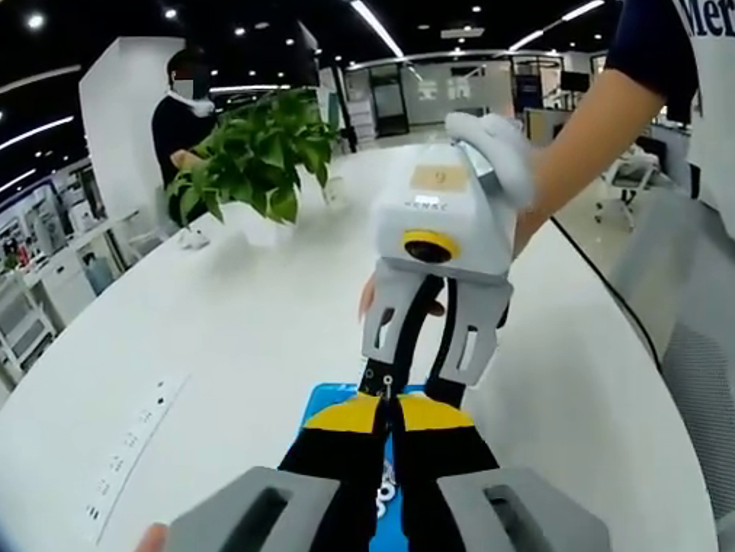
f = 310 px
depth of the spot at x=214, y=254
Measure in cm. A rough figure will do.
71
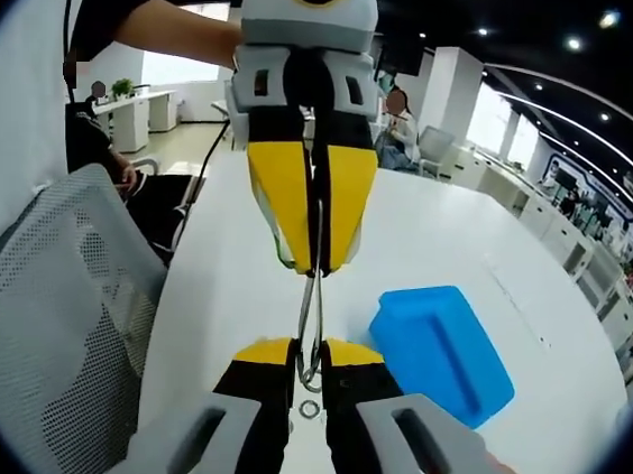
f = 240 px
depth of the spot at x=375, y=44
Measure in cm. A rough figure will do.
143
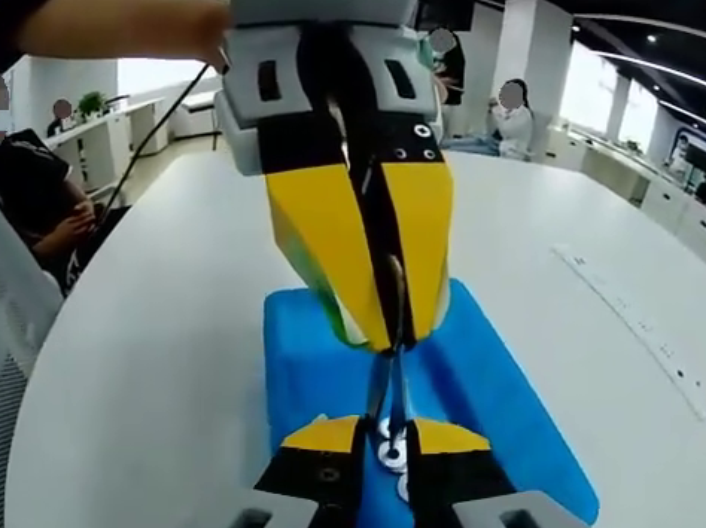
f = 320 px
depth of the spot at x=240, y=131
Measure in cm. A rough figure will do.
8
